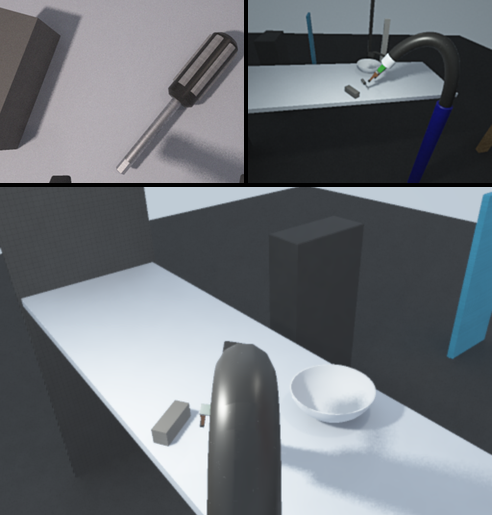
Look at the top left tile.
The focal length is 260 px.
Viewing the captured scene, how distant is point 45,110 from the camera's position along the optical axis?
0.743 feet

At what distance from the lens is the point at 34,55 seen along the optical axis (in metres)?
0.209

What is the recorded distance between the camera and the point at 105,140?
20.9cm

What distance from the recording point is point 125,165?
0.614 feet

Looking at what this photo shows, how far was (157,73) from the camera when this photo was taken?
208 mm

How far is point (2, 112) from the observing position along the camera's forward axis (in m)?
0.196

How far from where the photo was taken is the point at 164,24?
0.213 meters

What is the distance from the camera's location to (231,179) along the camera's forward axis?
18.2 cm

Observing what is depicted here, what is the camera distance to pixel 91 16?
0.757 feet
